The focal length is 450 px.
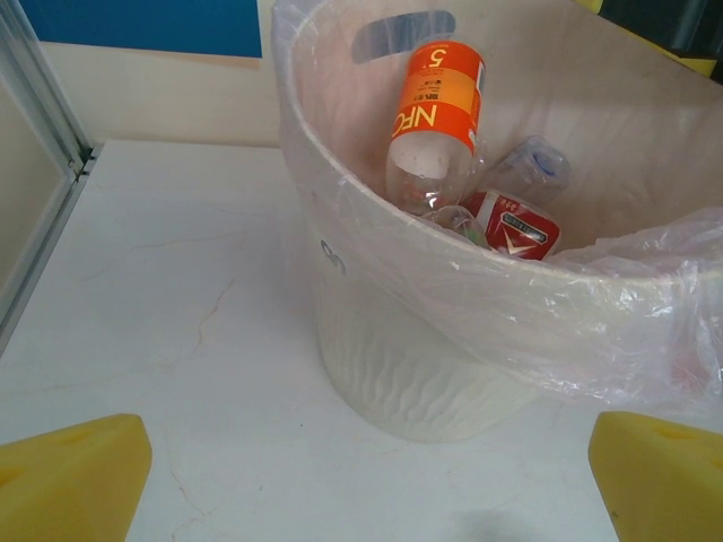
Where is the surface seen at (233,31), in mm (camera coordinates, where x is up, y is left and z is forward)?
(269, 145, 495)

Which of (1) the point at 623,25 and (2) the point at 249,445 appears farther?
(2) the point at 249,445

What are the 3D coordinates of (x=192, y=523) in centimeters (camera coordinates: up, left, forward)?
(-20.4, 13.7, 35.5)

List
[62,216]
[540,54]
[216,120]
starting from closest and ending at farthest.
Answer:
[540,54], [62,216], [216,120]

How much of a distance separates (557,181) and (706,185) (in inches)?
4.16

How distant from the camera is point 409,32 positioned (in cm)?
31.9

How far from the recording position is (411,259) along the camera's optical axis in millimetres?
169

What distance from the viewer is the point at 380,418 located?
1.255ft

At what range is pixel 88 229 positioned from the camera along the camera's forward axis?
1.688 ft

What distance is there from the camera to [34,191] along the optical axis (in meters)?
0.54

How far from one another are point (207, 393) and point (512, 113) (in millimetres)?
371

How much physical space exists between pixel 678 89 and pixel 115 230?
1.799ft

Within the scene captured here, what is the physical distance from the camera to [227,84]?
55.0 cm

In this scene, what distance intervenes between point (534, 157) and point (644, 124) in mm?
77

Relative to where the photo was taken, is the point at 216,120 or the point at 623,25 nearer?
the point at 623,25

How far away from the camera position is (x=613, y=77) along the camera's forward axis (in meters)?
0.31

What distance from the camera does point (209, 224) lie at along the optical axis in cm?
53.4

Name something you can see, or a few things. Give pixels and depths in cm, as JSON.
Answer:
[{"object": "red-labelled bottle", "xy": [514, 224], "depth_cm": 31.1}, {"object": "orange-labelled bottle", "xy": [434, 113], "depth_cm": 28.8}]
